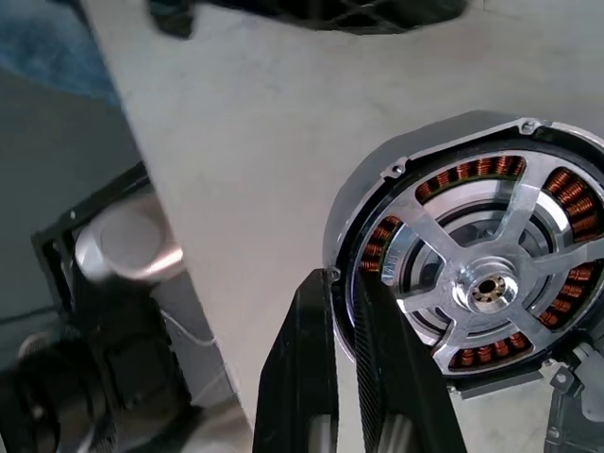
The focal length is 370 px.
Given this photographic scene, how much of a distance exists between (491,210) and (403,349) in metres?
0.051

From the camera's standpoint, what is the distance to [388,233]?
0.317ft

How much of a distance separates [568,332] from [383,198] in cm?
6.9

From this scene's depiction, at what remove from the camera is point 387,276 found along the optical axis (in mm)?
100

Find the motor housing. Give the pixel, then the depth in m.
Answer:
(375, 192), 0.093 m

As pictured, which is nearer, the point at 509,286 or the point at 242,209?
the point at 509,286

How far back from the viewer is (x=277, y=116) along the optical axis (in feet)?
0.593

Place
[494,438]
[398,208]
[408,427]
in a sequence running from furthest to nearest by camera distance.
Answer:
[494,438] > [398,208] > [408,427]

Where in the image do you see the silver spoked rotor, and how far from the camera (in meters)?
(442, 238), 0.095 meters

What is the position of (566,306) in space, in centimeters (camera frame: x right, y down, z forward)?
(7.5, 2.2, 10.3)

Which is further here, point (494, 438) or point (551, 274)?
point (494, 438)

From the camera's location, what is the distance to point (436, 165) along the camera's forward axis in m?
0.090

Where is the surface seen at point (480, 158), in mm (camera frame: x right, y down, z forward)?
(43, -16, 88)

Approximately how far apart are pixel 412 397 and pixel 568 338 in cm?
7.5

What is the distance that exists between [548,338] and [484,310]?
2.3 centimetres

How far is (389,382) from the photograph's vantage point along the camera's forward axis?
0.207 feet

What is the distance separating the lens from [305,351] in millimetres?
68

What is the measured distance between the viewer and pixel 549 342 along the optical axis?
0.345ft

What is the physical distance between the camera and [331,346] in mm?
70
